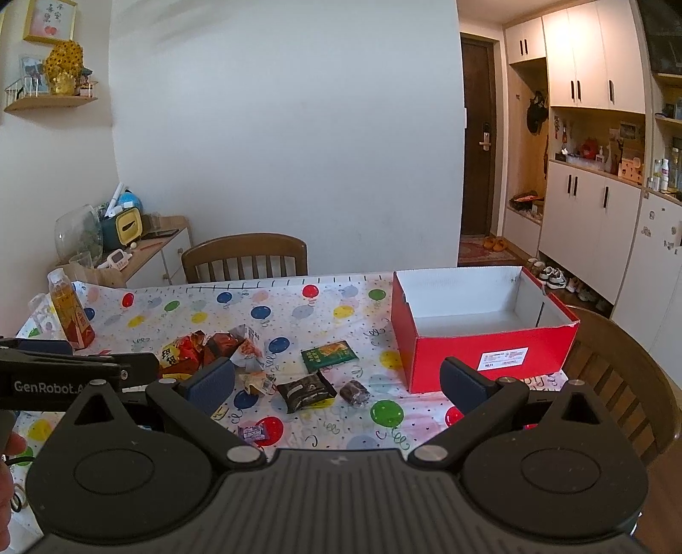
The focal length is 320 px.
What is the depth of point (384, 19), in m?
0.994
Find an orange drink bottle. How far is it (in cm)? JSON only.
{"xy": [70, 313], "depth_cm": 51.4}
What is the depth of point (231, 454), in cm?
5.5
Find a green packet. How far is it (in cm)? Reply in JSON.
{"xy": [328, 354], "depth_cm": 52.2}
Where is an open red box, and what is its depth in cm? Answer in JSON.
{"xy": [486, 358], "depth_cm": 40.9}
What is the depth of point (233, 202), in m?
1.324
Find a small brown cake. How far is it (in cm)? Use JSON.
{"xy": [355, 392], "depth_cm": 42.6}
